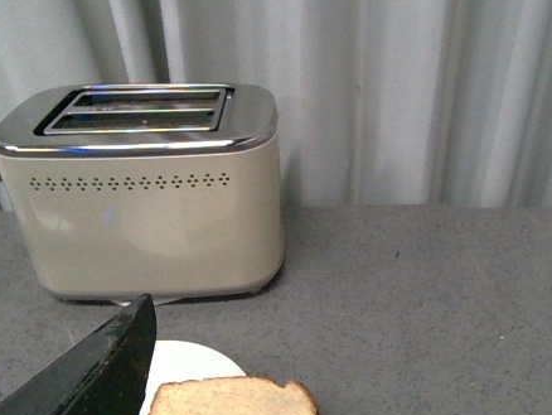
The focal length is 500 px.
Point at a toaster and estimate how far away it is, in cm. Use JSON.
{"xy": [143, 186], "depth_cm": 43.0}
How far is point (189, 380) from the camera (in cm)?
40.5
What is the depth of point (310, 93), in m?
0.608
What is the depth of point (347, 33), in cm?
60.5
